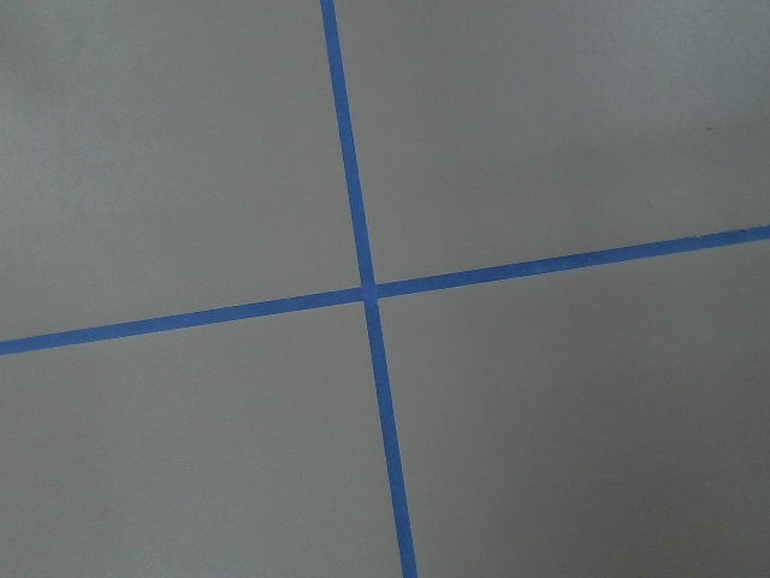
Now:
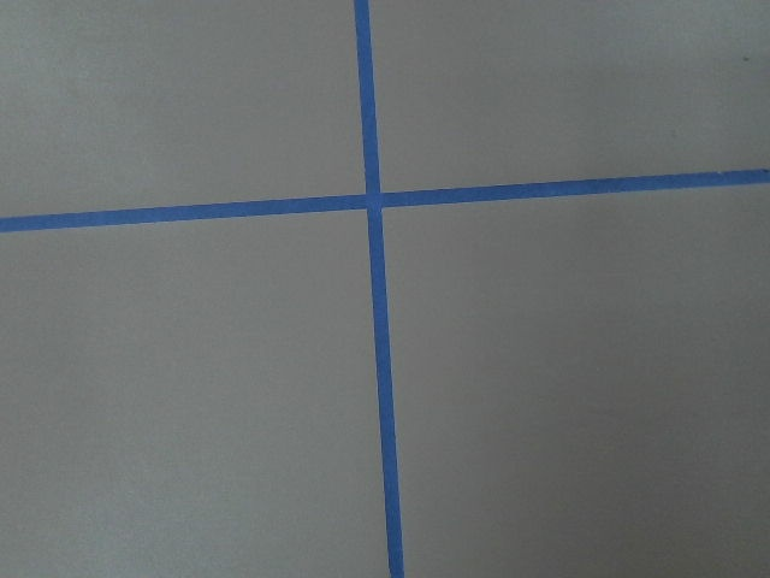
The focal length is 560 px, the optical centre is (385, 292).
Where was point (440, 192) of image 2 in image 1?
[432, 278]
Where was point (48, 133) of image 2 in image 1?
[59, 255]
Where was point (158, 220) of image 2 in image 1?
[165, 329]
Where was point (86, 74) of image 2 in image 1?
[92, 198]
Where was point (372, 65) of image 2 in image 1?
[357, 167]
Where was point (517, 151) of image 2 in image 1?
[502, 234]
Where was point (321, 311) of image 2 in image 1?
[327, 403]
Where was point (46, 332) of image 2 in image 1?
[63, 446]
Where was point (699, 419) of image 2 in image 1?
[712, 481]
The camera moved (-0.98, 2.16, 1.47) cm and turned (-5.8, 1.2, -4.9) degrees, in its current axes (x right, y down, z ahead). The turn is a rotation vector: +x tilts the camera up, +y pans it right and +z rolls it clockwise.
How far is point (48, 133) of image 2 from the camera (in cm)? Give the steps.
In image 1: (59, 255)
Lens distortion: small
Corrected for the turn = (59, 255) rotated by (5.8, -1.2, 4.9) degrees = (45, 168)
Disparity in y = 168 − 133 = 35 px
Pixels from centre = 168 − 292 = -124 px
Depth = (focal length × move down − pixels from centre × move ahead) / disparity = (560 × 2.16 − (-124) × 1.47) / 35 = (1209.6 − (-182.28)) / 35 = 1391.88 / 35 = 39.8 cm
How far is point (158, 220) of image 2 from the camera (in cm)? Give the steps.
In image 1: (165, 329)
Lens distortion: small
Corrected for the turn = (165, 329) rotated by (5.8, -1.2, 4.9) degrees = (151, 253)
Disparity in y = 253 − 220 = 33 px
Pixels from centre = 253 − 292 = -39 px
Depth = (focal length × move down − pixels from centre × move ahead) / disparity = (560 × 2.16 − (-39) × 1.47) / 33 = (1209.6 − (-57.33)) / 33 = 1266.93 / 33 = 38.4 cm
